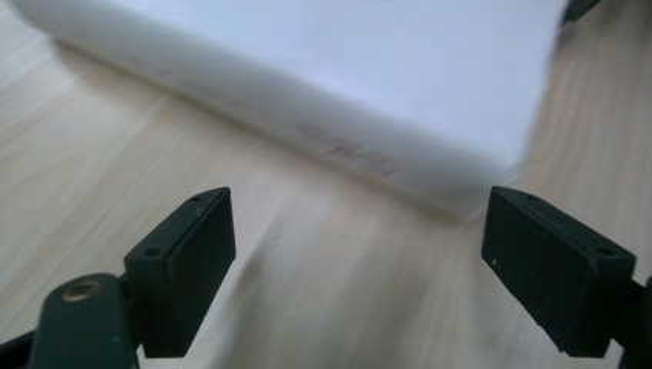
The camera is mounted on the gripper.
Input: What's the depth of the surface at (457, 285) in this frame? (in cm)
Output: about 12.0cm
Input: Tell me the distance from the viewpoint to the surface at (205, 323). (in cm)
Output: about 11.0cm
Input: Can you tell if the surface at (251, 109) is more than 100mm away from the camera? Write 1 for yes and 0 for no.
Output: 1
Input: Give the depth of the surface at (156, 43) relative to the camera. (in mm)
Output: about 131mm
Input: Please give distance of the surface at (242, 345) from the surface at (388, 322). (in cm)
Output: about 4.9cm
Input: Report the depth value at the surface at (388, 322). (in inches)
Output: about 4.4in
